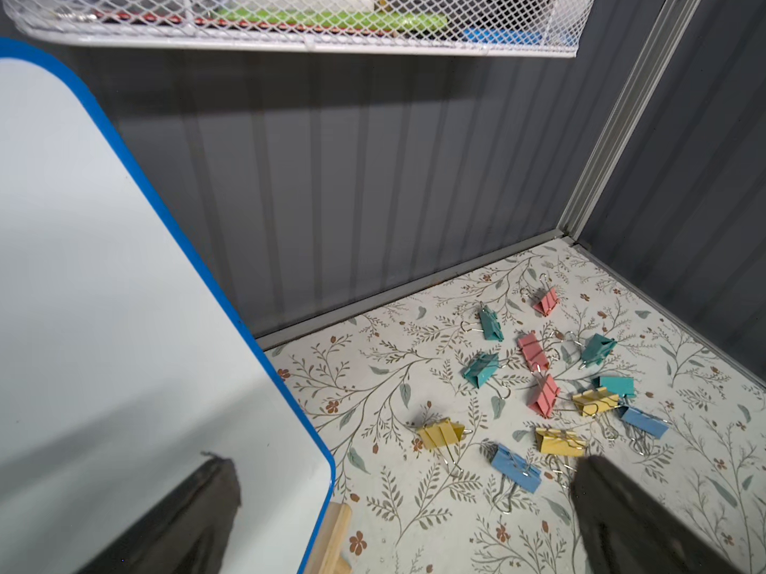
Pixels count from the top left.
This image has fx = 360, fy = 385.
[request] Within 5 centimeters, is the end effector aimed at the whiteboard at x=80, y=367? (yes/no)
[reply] No.
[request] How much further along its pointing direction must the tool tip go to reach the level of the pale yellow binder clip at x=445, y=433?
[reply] 20.2 centimeters.
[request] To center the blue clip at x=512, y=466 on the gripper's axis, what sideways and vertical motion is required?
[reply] Right: 12.1 centimeters; down: 26.0 centimeters.
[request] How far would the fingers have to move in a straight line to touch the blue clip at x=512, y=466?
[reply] 34.5 centimeters.
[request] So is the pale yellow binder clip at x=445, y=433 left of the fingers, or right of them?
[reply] Right.
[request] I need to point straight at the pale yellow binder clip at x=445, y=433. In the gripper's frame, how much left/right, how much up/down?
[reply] Right: 4.7 centimeters; down: 22.4 centimeters.
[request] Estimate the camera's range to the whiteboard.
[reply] 13.6 centimeters.
